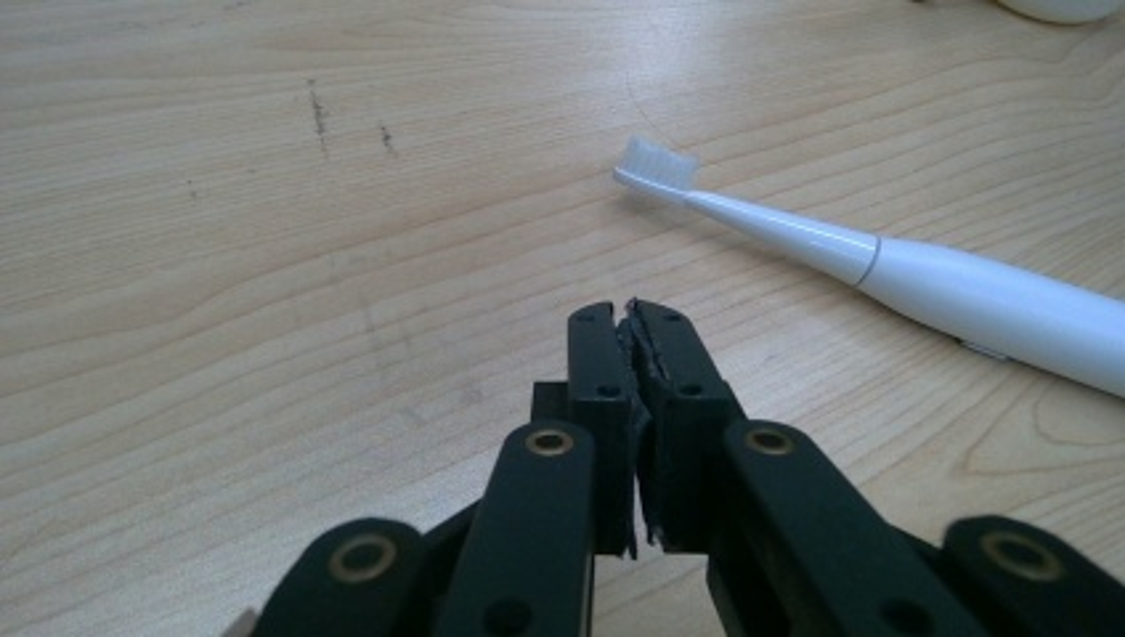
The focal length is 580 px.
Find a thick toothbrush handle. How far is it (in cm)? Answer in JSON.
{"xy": [1017, 311], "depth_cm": 15.8}
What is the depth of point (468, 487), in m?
0.143
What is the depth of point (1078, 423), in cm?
16.3
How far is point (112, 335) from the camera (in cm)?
15.6
